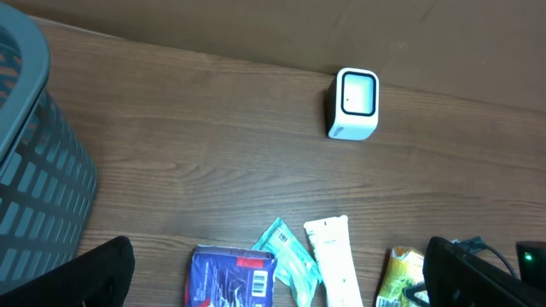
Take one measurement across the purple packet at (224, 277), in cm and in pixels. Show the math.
Physical span ~ 11.6 cm
Edge pixels: (188, 275), (273, 280)
Span in the image = sqrt((273 - 188)**2 + (280 - 275)**2) = 85 px
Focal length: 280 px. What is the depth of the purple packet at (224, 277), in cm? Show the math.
Distance from the camera = focal length * physical span / span in the image = 280 * 11.6 / 85 = 38.2 cm
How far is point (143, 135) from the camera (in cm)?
49.7
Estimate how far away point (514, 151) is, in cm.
66.8
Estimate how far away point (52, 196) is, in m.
0.298
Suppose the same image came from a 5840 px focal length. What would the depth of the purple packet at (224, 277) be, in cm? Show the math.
Distance from the camera = focal length * physical span / span in the image = 5840 * 11.6 / 85 = 797.0 cm
